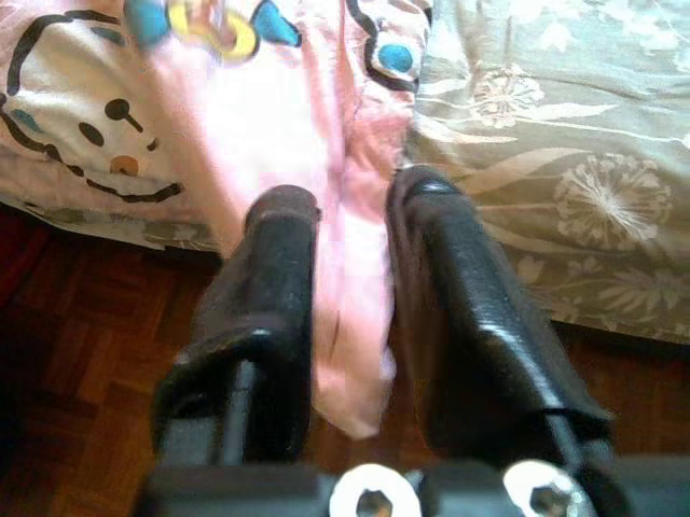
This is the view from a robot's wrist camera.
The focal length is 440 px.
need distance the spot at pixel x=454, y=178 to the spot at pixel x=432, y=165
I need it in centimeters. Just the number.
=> 2.2
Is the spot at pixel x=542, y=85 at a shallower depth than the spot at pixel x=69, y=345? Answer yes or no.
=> Yes
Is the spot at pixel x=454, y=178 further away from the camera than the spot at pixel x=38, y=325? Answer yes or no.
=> No
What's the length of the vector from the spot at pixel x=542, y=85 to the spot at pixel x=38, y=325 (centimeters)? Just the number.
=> 93.9
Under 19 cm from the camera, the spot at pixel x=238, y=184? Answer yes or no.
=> No
